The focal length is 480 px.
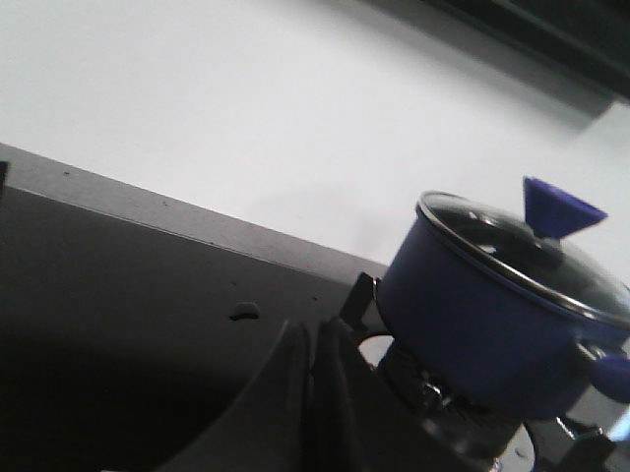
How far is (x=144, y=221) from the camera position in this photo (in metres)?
0.47

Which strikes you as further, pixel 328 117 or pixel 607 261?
pixel 607 261

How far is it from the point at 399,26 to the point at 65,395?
0.45 m

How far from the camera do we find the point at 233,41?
49.6 centimetres

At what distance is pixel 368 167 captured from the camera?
1.889 feet

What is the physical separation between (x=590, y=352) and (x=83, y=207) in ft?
1.35

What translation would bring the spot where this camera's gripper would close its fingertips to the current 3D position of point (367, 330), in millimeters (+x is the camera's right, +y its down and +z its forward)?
(48, 71, 325)

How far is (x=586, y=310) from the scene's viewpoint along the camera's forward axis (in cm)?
26.6

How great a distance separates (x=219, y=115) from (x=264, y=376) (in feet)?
1.53

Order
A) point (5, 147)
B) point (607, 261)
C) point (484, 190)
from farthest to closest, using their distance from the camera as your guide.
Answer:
point (607, 261)
point (484, 190)
point (5, 147)

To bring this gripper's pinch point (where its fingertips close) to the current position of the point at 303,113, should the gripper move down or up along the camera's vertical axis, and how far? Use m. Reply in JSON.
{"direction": "up", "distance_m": 0.147}

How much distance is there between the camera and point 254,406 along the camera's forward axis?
0.245ft

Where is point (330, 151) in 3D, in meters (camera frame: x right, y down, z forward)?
(0.017, -0.075, 0.560)

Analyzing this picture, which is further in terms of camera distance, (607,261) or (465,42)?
(607,261)

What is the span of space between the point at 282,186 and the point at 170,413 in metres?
0.32

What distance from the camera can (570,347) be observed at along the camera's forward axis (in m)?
0.27

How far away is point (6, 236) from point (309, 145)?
0.31m

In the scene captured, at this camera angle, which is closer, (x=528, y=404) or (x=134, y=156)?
(x=528, y=404)

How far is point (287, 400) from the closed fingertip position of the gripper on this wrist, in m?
0.04

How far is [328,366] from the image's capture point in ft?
0.30

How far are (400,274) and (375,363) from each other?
0.10 metres

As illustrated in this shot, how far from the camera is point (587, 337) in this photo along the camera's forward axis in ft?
0.89

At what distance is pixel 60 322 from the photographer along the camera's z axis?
31.4 centimetres

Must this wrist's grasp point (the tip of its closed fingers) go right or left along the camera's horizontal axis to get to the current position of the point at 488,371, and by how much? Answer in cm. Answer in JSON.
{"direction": "right", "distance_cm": 10.3}

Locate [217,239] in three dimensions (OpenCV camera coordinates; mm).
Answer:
(-102, 24, 503)

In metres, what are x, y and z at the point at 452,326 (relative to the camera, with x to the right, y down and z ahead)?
(0.084, 0.068, 0.300)

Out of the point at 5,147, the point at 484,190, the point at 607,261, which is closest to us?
the point at 5,147
